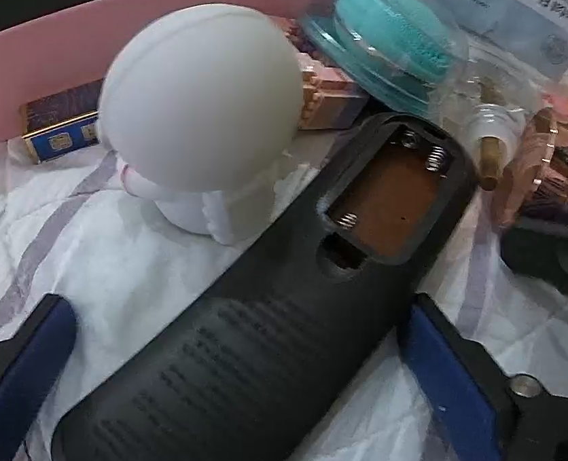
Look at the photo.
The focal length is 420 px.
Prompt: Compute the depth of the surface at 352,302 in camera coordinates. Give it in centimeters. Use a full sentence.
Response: Seen from the camera, the surface at 352,302 lies at a depth of 11.1 cm.

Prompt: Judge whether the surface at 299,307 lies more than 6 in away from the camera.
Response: no

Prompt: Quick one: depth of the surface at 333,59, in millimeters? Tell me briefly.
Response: The surface at 333,59 is at a depth of 148 mm.

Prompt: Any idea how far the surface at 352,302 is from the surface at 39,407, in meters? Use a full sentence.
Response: The direct distance between the surface at 352,302 and the surface at 39,407 works out to 0.087 m.

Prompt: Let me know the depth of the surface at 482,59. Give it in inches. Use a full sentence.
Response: The surface at 482,59 lies at roughly 6.7 in from the camera.

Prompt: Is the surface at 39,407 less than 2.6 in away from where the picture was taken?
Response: no

